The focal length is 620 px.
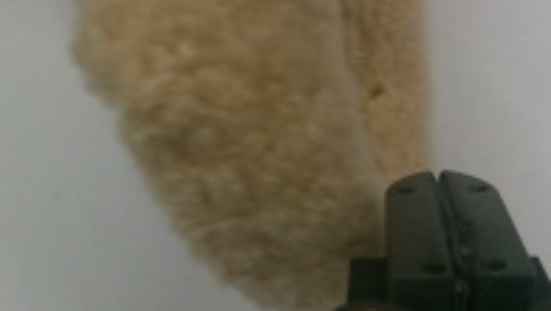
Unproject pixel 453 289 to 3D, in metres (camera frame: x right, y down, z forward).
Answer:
(0.024, 0.018, 0.078)

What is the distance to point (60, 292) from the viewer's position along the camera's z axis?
16.9 centimetres

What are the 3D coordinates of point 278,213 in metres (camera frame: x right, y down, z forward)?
(0.001, 0.010, 0.103)

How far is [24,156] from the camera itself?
18.8 centimetres

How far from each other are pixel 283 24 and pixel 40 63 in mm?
133

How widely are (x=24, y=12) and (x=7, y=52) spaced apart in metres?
0.015

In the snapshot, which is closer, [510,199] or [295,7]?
[295,7]

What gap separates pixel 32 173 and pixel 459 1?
148 mm

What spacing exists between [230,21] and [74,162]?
0.110 metres

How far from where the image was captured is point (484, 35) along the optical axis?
0.678ft

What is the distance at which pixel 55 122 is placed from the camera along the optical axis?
19.3 centimetres

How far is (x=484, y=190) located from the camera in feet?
0.365

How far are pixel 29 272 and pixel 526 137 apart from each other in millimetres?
149

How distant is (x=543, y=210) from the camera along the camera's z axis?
176 millimetres

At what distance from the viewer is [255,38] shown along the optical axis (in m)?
0.091

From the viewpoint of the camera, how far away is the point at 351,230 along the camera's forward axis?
110 mm

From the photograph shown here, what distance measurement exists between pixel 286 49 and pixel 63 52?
5.19 inches

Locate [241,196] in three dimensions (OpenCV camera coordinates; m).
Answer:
(-0.005, 0.007, 0.100)

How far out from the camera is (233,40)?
9.1 centimetres
